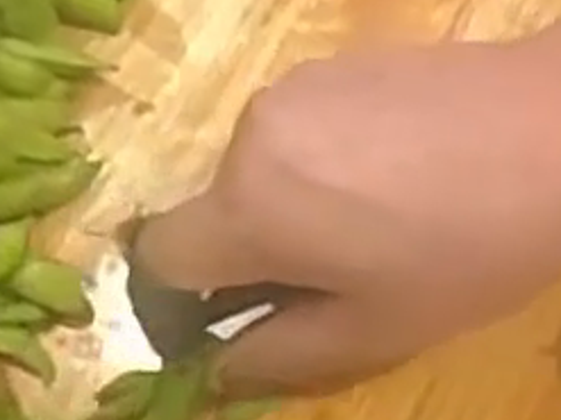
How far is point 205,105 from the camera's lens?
43.2 centimetres

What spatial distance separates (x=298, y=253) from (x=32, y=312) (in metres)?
0.11

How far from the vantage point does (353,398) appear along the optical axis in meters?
0.37

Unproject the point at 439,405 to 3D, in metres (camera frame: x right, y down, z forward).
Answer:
(0.044, 0.054, 0.366)

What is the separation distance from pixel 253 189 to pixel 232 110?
0.11m

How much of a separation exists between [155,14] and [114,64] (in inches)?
0.90

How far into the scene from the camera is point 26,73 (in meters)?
0.42

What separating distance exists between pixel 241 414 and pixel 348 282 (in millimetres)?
71

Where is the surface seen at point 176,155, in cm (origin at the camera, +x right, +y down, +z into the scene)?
(-3.1, -1.7, 42.4)

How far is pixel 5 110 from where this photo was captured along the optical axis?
0.42 metres

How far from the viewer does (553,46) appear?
0.33 metres

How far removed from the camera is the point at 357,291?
32.0 cm

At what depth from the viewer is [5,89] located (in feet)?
1.41

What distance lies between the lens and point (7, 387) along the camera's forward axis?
1.284 feet

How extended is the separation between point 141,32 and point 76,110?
35 millimetres

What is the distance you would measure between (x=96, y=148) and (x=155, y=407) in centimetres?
9.8

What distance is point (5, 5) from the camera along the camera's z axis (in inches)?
17.32

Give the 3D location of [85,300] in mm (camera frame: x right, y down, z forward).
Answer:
(-56, 27, 403)
